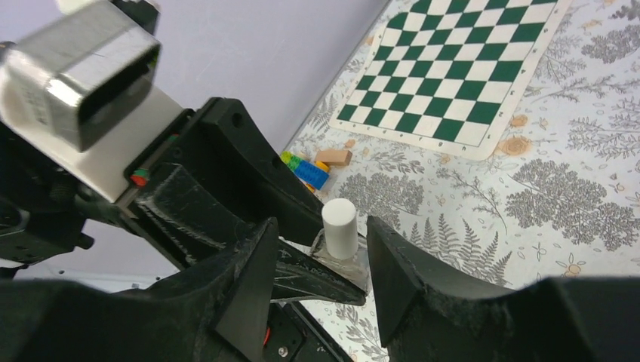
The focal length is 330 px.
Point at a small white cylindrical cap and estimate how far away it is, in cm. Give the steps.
Position in the image: (339, 210)
Edge pixels: (323, 229), (356, 228)
Span in pixels = √((356 − 323)² + (229 − 228)²) = 33 px
Real span ≈ 1.5 cm
Depth = focal length × real span ÷ span in pixels = 330 × 1.5 ÷ 33 = 15.0 cm
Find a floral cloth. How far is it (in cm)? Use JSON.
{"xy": [525, 215], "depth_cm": 37.5}
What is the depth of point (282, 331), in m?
0.492
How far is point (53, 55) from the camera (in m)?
0.098
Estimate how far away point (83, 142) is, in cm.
12.0
